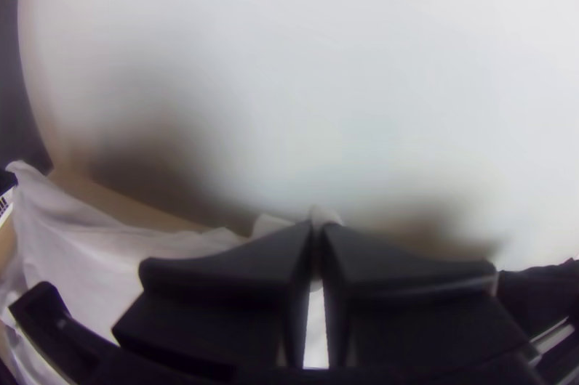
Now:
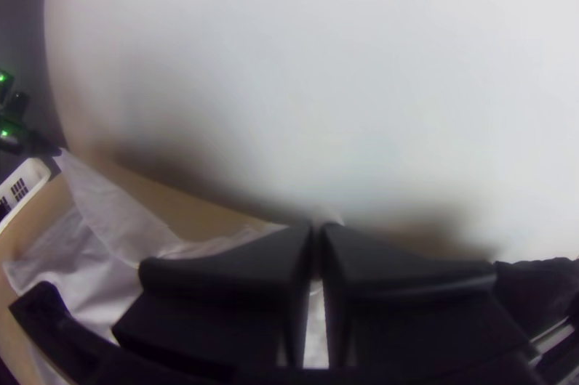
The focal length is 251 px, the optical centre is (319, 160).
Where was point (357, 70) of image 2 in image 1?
[311, 41]
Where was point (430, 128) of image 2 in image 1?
[410, 108]
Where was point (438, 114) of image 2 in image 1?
[418, 89]
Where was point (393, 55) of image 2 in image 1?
[355, 18]
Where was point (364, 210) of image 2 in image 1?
[338, 210]
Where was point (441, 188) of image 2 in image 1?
[429, 180]
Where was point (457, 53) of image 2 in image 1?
[437, 10]
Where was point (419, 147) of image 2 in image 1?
[398, 132]
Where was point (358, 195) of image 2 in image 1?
[329, 193]
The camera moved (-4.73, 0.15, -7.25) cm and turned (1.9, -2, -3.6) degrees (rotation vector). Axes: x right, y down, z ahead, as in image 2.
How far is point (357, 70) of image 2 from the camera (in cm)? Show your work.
Same point in image 1: (311, 41)
Lens distortion: too large to triangulate
Depth: about 35.0 cm
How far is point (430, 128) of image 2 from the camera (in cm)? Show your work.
Same point in image 1: (410, 108)
Lens distortion: too large to triangulate
Depth: about 36.6 cm
